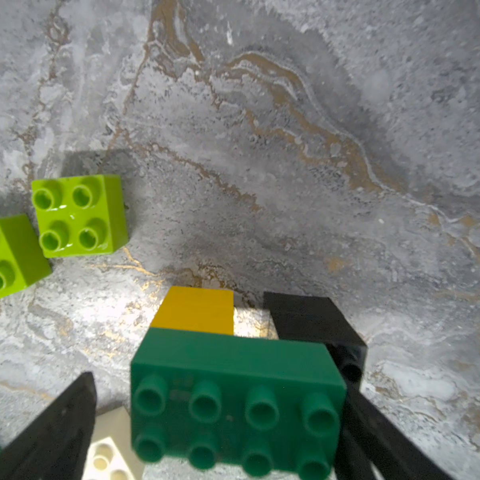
Operator: Which way, and how far, should the hand shift sideways to be centered on the stacked green brick at pixel column 234, row 420? Answer in centimetres.
Robot: right 0.6 cm
